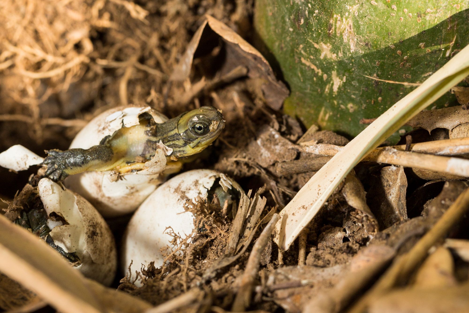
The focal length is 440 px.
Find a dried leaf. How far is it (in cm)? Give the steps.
Pixel: (234, 60)
Edges: (192, 38), (288, 92)
Size in pixels = sqrt((288 - 192)**2 + (92 - 38)**2) = 110 px
Real size ~ 2.8 cm
Distance = focal length * real size / size in pixels = 440 * 2.8 / 110 = 11.2 cm
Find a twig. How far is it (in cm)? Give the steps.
Pixel: (252, 267)
Edges: (236, 310), (274, 214)
Size in pixels = sqrt((274 - 236)**2 + (310 - 214)**2) = 103 px
Real size ~ 1.7 cm
Distance = focal length * real size / size in pixels = 440 * 1.7 / 103 = 7.3 cm
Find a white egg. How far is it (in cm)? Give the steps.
Pixel: (168, 215)
Edges: (122, 261), (214, 170)
Size in pixels = sqrt((214 - 122)**2 + (261 - 170)**2) = 129 px
Real size ~ 2.8 cm
Distance = focal length * real size / size in pixels = 440 * 2.8 / 129 = 9.6 cm
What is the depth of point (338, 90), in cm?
9.9
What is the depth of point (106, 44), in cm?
14.2
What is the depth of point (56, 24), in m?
0.135
